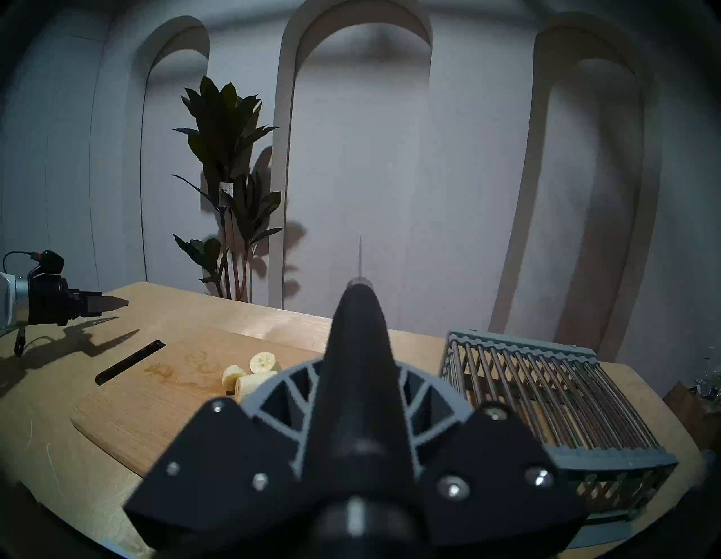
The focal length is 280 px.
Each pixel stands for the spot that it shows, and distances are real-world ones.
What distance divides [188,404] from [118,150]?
2.39m

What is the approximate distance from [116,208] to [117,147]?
468mm

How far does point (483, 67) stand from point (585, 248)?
1.11 metres

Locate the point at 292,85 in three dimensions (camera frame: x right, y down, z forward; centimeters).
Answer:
(-38.2, -115.6, 150.4)

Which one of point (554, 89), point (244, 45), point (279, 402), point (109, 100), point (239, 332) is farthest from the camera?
point (109, 100)

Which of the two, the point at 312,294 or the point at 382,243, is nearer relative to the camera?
the point at 382,243

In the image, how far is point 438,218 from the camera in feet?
4.50

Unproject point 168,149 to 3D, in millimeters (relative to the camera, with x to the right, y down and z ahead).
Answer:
(-1366, -950, 1793)

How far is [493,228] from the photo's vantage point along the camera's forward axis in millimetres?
1323

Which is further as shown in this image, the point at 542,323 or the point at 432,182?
the point at 542,323

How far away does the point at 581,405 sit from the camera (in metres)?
0.24

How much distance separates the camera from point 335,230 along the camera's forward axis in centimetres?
169.1

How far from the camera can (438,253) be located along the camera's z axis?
1417mm

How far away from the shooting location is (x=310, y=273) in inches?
70.93

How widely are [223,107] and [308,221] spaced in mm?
775

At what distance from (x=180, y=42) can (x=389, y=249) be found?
214.1 cm

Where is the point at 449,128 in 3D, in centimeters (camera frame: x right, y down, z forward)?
(44.5, -73.2, 125.3)

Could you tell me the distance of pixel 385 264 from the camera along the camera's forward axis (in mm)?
1670

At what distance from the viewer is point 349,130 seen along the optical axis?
1.53 metres

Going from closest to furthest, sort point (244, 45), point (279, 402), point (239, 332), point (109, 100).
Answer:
point (279, 402)
point (239, 332)
point (244, 45)
point (109, 100)

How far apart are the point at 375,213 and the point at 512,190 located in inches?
28.81

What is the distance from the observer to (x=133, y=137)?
1764 millimetres
